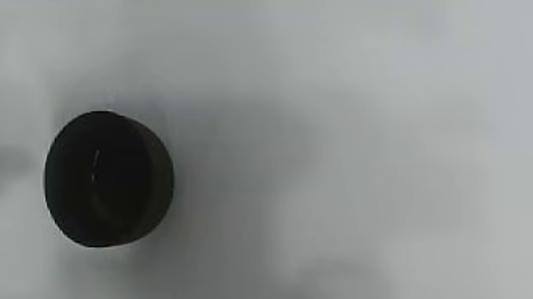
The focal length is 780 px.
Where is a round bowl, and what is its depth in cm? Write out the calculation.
Location: (108, 179)
Opposite edges: (109, 111), (109, 246)
Size in the image = 246 − 111 = 135 px
Actual size ≈ 4.9 cm
Depth = focal length × actual size ÷ size in the image = 780 × 4.9 ÷ 135 = 28.3 cm
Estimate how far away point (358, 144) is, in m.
0.28
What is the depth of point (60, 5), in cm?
32.8
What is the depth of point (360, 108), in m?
0.28
